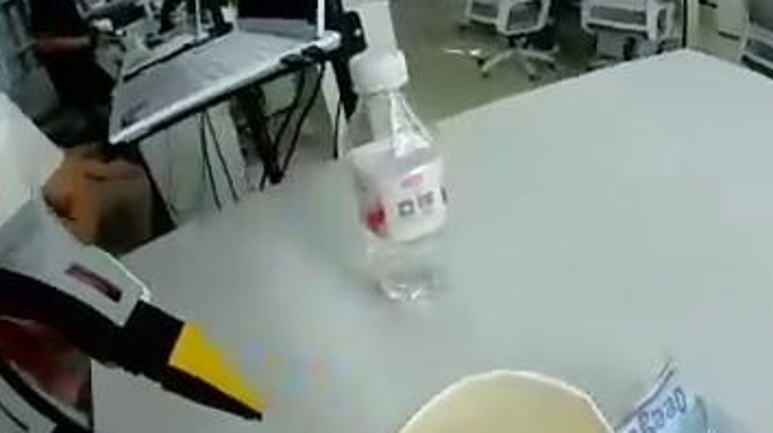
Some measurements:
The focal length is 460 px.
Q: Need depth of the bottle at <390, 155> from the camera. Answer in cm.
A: 25.3
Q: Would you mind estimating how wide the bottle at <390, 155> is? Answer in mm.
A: 52
